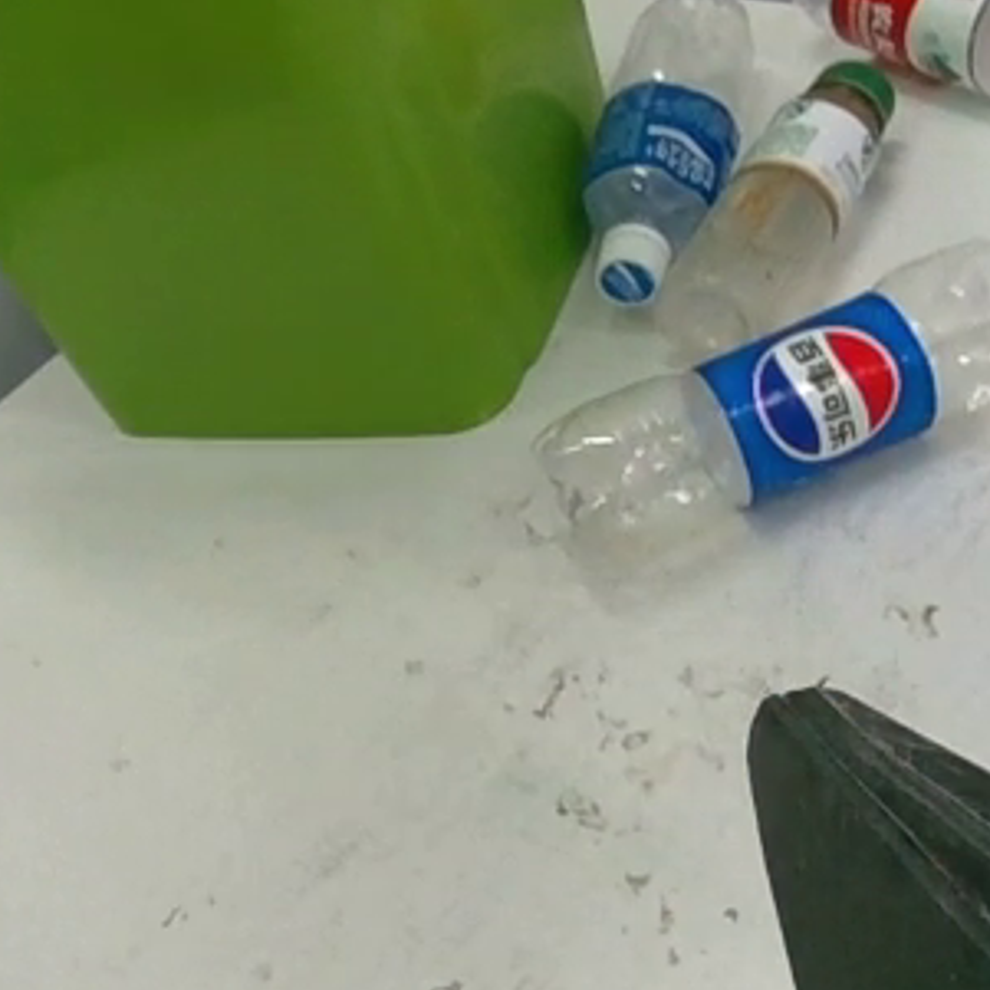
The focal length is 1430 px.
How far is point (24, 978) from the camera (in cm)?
52.3
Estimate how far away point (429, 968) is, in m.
0.47
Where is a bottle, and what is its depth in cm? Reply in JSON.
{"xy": [965, 330], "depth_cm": 52.1}
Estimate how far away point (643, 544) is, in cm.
55.6
